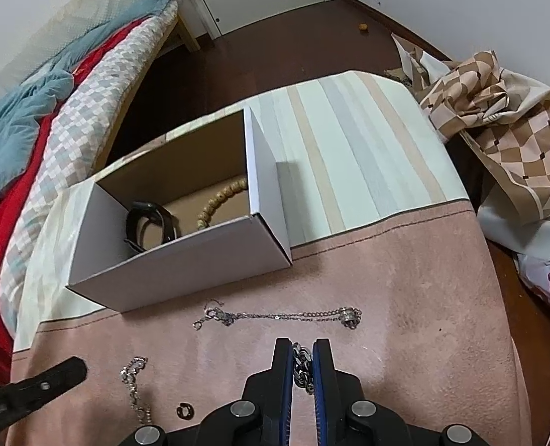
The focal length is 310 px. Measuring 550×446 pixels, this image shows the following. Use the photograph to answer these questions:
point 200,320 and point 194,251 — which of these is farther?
point 200,320

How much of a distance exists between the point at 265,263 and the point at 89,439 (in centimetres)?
24.7

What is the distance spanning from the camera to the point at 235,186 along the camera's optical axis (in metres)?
0.289

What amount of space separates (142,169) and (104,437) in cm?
25.6

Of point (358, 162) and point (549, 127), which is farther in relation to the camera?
point (549, 127)

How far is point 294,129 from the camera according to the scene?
31.8cm

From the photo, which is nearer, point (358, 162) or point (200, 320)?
point (200, 320)

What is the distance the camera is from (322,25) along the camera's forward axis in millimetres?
1548

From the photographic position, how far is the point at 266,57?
1.457m

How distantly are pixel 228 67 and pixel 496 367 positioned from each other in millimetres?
1727

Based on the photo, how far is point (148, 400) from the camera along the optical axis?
0.208m

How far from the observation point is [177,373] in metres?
0.213

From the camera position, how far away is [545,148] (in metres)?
0.423

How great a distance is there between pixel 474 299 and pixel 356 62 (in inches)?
50.59

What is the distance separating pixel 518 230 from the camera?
48.7 cm

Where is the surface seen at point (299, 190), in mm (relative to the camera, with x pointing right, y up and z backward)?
(21, 28, -270)

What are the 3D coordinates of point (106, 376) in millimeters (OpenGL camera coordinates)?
(-163, -136, -234)
